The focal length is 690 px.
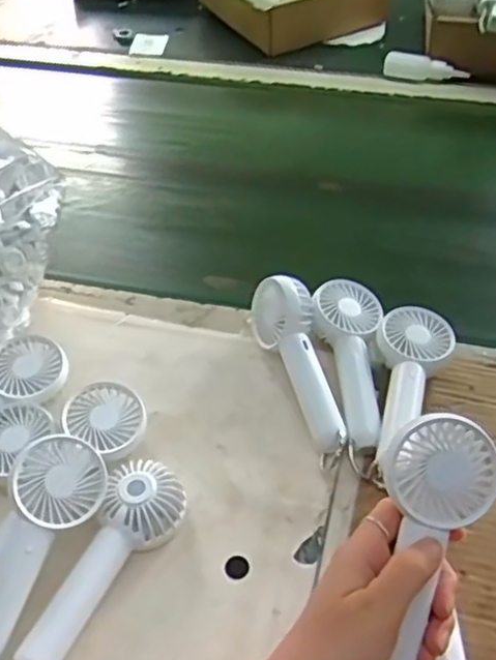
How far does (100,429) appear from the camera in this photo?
475mm

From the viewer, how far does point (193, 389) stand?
0.530m

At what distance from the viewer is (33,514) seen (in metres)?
0.410

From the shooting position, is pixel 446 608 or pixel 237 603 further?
pixel 237 603

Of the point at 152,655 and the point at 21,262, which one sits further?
the point at 21,262

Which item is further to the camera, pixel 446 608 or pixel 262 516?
pixel 262 516

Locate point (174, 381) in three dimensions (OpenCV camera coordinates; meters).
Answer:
(-0.057, 0.040, 0.535)

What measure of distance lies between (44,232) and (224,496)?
9.55 inches

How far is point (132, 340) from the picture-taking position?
1.855 feet

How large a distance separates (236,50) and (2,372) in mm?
656

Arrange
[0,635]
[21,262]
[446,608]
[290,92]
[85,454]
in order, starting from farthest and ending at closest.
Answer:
[290,92] > [21,262] > [85,454] > [0,635] > [446,608]

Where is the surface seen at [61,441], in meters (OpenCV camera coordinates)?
(-0.117, 0.070, 0.433)

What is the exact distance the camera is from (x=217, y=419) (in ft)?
1.677

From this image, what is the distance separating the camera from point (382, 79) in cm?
86.4

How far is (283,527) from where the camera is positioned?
0.449 meters

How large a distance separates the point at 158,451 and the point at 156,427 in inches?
0.82

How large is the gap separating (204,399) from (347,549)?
20.7 centimetres

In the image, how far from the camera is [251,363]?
1.793 ft

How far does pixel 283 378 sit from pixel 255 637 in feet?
0.639

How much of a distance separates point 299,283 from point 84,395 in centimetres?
18.0

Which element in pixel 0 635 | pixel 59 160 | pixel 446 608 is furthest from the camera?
pixel 59 160

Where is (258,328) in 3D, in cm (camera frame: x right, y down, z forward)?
(0.8, -0.1, 55.2)

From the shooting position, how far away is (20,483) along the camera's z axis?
16.30 inches
